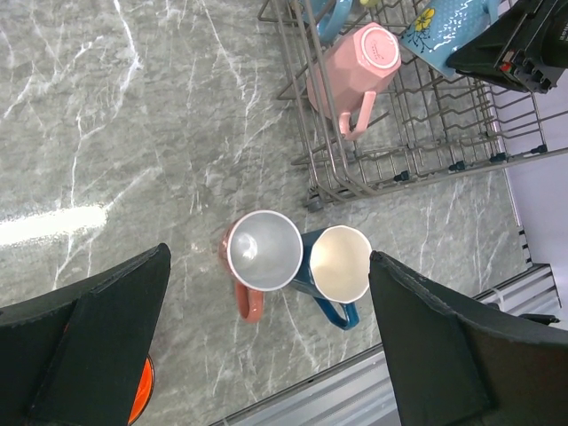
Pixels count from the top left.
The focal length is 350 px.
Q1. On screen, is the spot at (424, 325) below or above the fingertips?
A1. below

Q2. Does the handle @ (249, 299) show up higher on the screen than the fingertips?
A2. no

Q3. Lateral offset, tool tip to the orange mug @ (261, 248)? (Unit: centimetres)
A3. left: 2.3 centimetres

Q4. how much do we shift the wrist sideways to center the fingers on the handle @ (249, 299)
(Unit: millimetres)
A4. left: 30 millimetres

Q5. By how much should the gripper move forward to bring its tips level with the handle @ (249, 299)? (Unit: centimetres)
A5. ~8.2 centimetres

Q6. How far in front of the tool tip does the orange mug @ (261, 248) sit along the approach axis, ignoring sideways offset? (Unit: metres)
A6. ~0.164 metres

